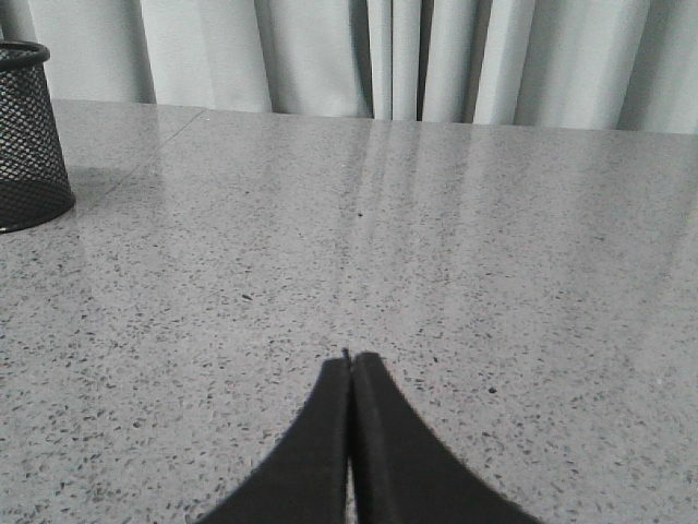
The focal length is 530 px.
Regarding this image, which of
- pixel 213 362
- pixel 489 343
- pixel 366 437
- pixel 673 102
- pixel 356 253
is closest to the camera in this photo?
pixel 366 437

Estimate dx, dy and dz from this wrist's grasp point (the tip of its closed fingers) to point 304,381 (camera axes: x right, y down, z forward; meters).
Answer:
(-0.021, 0.022, 0.104)

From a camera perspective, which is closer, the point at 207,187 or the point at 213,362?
the point at 213,362

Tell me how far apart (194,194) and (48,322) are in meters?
0.157

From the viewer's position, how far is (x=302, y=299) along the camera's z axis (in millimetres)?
273

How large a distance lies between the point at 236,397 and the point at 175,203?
0.198m

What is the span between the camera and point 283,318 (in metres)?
0.258

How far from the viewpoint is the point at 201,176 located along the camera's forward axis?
0.418m

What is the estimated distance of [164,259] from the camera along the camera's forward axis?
0.995 ft

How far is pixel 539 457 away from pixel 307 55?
51.2cm

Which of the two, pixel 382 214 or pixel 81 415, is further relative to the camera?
pixel 382 214

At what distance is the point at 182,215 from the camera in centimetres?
35.3

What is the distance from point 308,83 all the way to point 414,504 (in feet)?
1.950

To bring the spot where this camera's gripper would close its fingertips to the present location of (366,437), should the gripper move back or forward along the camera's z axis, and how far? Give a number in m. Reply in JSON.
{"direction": "back", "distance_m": 0.036}

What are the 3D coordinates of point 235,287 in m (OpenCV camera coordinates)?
(-0.062, 0.019, 0.280)

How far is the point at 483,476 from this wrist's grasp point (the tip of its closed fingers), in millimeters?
92

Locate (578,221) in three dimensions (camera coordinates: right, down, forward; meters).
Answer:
(0.156, -0.020, 0.372)

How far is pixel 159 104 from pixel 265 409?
1.585ft

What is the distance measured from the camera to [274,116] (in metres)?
0.574

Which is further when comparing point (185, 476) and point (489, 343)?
point (489, 343)

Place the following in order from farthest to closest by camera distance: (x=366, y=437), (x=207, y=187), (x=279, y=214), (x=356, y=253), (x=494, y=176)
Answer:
(x=494, y=176), (x=207, y=187), (x=279, y=214), (x=356, y=253), (x=366, y=437)

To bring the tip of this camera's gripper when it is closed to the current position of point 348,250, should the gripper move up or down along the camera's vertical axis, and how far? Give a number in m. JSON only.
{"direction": "up", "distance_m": 0.032}

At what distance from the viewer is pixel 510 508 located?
6.2 centimetres

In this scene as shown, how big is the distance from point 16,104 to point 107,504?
0.781 ft

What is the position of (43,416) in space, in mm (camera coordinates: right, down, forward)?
(-114, 61, 199)

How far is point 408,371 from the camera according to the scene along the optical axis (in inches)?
9.02

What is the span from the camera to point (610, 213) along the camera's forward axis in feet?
1.266
